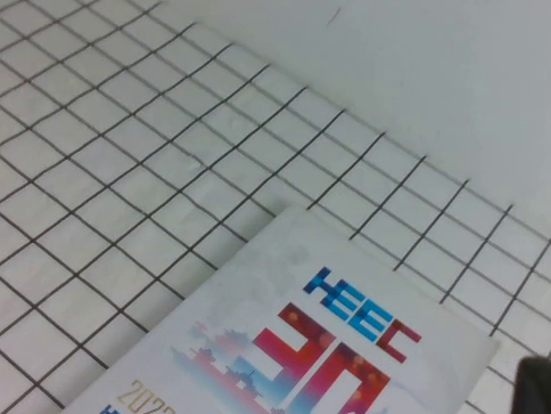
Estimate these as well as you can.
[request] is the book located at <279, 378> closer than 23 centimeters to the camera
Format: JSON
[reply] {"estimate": false}
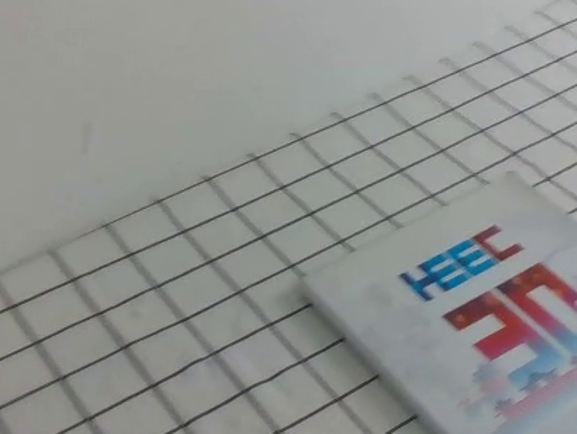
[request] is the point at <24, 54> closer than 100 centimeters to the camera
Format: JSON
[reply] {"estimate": true}
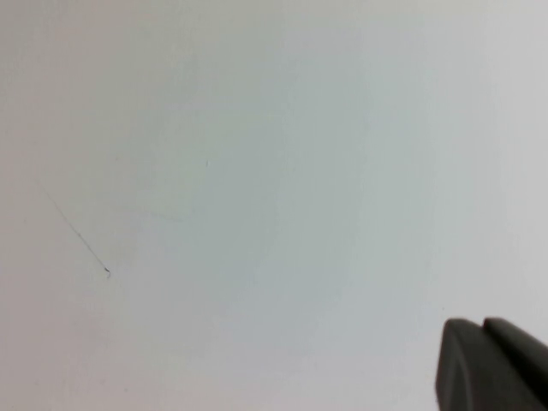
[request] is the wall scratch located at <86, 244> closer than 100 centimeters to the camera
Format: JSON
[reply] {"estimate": true}
